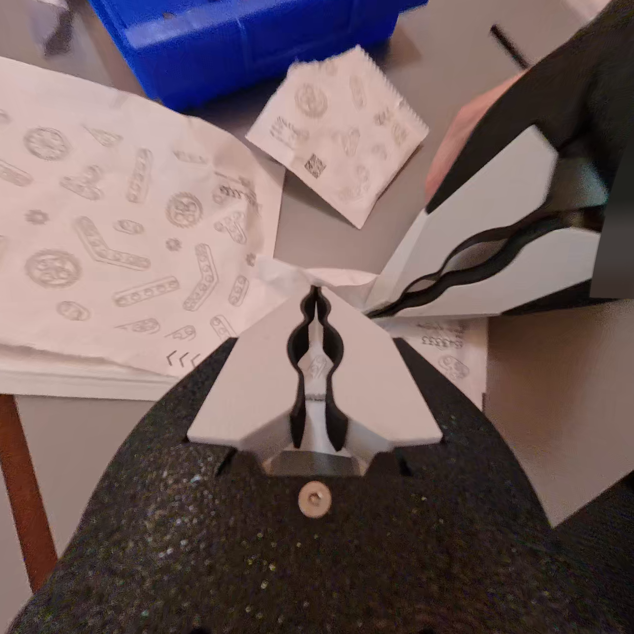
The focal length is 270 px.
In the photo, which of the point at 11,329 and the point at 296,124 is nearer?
the point at 11,329

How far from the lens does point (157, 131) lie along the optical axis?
0.15 meters

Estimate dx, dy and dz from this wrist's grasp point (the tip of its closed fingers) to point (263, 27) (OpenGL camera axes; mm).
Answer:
(-31, 152, 0)

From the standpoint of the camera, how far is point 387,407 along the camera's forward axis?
0.237ft

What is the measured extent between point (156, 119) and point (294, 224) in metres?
0.09

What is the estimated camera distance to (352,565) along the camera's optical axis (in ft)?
0.14

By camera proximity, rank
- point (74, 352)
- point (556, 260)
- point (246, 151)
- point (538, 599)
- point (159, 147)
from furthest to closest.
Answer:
point (246, 151) → point (159, 147) → point (74, 352) → point (556, 260) → point (538, 599)

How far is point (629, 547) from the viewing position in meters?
0.17

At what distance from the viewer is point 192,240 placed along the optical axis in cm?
15.3

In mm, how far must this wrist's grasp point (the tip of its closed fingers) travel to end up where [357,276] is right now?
25

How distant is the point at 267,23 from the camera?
6.00 inches

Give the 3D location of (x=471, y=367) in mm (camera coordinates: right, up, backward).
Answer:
(89, -29, -154)

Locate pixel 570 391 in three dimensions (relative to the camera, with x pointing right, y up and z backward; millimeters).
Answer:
(148, -44, -155)

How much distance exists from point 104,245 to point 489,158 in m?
0.18

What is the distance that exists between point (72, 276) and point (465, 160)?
0.601 ft

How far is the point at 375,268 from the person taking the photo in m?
0.17

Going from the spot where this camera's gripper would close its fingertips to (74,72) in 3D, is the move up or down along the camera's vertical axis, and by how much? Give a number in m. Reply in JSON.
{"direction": "up", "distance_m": 0.161}

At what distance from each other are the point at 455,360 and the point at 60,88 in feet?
0.87

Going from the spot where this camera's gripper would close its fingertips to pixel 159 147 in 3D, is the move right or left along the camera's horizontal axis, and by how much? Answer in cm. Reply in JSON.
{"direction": "left", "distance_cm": 8.9}

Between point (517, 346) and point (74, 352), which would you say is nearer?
point (74, 352)

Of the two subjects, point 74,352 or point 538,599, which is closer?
point 538,599

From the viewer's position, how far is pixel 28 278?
12.5 cm

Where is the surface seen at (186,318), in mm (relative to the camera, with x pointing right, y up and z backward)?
(-73, -1, -149)

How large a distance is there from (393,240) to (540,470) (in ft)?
0.50

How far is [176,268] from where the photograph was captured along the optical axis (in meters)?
0.15

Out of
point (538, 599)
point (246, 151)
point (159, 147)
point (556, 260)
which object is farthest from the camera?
point (246, 151)

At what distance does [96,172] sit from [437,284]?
0.19m
